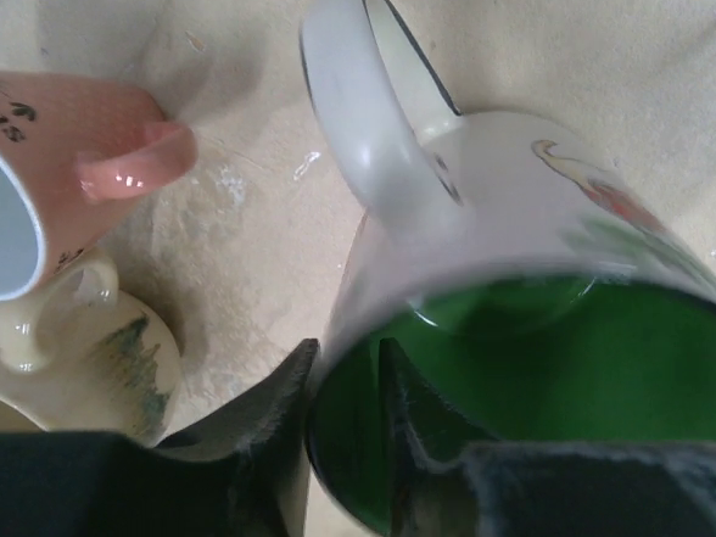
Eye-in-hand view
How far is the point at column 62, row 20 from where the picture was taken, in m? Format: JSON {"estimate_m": 0.199}
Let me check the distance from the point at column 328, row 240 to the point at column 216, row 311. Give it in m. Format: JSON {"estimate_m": 0.083}
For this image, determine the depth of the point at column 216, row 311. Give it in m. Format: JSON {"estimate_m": 0.261}
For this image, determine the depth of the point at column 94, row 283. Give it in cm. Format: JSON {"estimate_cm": 21.9}
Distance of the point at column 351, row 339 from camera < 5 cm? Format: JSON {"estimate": false}
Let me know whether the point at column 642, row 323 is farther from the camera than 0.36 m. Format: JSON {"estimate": false}
